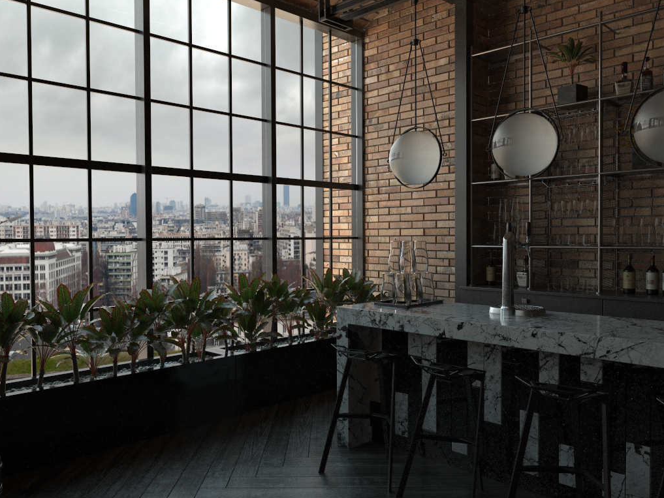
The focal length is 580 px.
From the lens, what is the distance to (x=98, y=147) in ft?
13.8

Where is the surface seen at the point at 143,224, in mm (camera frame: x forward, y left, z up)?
(4401, 1435, 189)

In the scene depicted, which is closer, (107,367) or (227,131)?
(107,367)

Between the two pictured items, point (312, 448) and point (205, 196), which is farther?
point (205, 196)

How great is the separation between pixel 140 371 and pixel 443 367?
2.06 metres

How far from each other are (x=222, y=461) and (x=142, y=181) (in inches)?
84.7

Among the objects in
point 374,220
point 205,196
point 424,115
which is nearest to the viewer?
point 205,196

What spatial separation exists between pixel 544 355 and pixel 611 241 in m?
2.25

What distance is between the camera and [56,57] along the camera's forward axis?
3.98m

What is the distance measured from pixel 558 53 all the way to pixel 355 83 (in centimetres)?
204

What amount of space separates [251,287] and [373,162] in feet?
7.05

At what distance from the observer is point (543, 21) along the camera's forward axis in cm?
513

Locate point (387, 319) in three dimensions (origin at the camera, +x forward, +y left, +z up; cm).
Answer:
(342, -33, -42)

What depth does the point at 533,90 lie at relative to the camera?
522cm

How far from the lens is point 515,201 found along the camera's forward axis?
509cm

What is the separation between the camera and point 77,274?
13.4 feet

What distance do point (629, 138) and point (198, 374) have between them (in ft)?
11.9

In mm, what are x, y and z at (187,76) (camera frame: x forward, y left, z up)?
(4700, 1177, 1400)

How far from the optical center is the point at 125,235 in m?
4.35

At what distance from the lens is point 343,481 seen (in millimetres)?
3190

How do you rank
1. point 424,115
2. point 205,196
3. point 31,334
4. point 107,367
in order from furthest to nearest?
1. point 424,115
2. point 205,196
3. point 107,367
4. point 31,334

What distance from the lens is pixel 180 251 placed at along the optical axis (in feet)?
15.3

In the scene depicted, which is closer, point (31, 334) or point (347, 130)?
point (31, 334)
